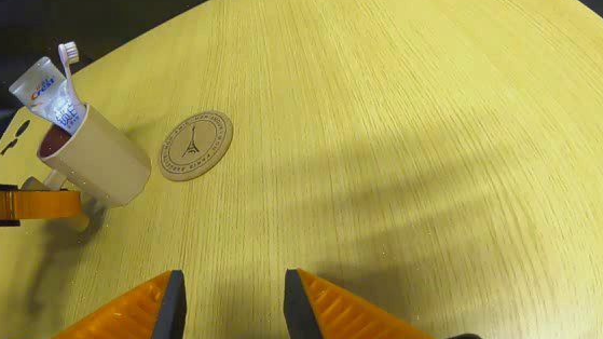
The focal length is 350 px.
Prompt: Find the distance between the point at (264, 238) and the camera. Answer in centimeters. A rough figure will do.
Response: 24 centimeters

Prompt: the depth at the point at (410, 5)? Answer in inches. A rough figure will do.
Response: 13 inches

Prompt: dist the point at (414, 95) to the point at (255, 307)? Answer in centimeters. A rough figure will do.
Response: 21 centimeters

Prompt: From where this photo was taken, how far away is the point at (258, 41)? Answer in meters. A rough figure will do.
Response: 0.40 meters

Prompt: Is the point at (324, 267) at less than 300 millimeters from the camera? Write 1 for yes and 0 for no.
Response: 1

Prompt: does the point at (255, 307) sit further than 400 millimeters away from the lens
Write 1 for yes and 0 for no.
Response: 0

